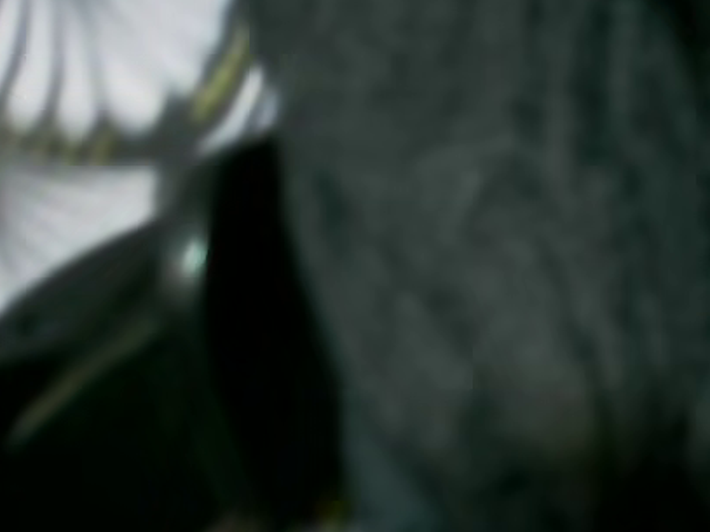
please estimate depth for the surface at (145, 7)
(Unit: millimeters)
109 millimeters from the camera.
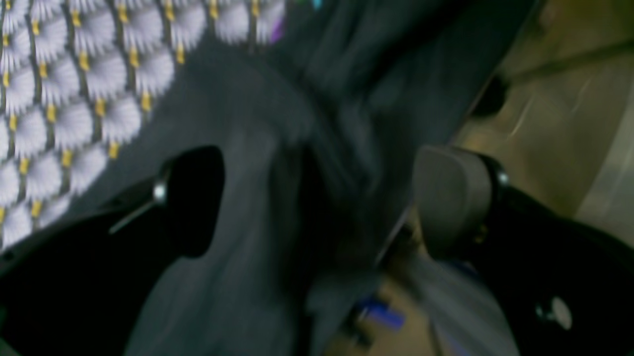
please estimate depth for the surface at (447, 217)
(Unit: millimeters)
76 millimeters from the camera.
